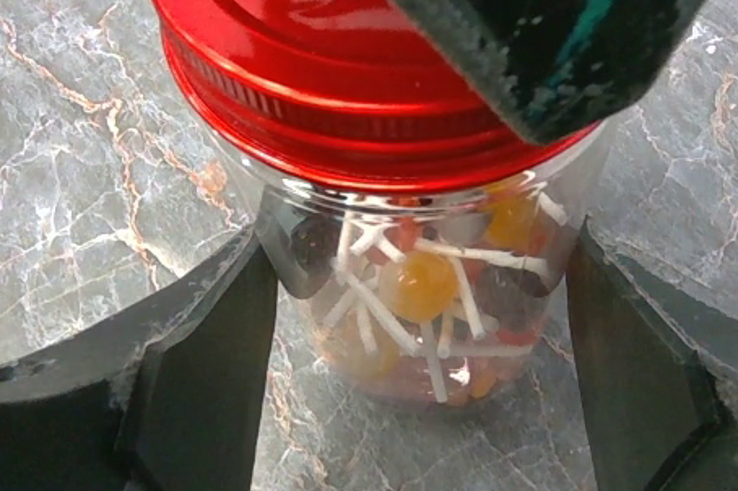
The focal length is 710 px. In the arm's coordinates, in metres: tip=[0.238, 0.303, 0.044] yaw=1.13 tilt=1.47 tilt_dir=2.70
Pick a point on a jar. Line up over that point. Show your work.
Jar: pixel (418, 212)
Going straight down, the gripper lands at: (423, 308)
Gap right in the picture ~ -0.001 m
Gap up in the picture ~ -0.029 m (as if seen from straight overhead; perspective puts the point's pixel above the landing spot)
Picture right, in the arm's axes = (cos(yaw), sin(yaw)) = (cos(1.13), sin(1.13)) = (0.427, 0.904)
Picture up, in the arm's axes = (-sin(yaw), cos(yaw)) = (-0.904, 0.427)
Move = gap right * picture right + gap up * picture up = -0.001 * (0.427, 0.904) + (-0.029) * (-0.904, 0.427) = (0.026, -0.013) m
Target = tip + move = (0.238, 0.303) + (0.026, -0.013) = (0.264, 0.290) m
Distance to move = sqrt(0.026**2 + (-0.013)**2) = 0.029 m
Lined up before moving (within 0.02 m)? 0.029 >= 0.02, so no
